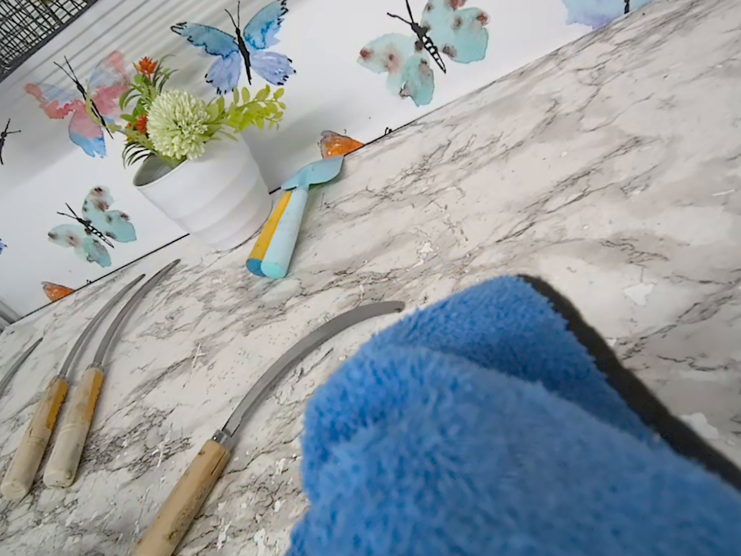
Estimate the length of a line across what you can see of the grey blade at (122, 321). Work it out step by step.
True size ≈ 14.0 cm
Edge pixels: (91, 364), (163, 267)
Size in pixels = √((163 - 91)² + (364 - 267)²) = 121 px
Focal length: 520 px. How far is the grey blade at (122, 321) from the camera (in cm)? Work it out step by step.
Depth = focal length × true size / size in pixels = 520 × 14.0 / 121 = 60.2 cm
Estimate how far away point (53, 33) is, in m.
0.48
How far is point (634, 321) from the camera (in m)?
0.28
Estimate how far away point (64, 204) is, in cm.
74.5
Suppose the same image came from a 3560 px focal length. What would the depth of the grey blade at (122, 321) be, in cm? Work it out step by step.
Depth = focal length × true size / size in pixels = 3560 × 14.0 / 121 = 411.9 cm
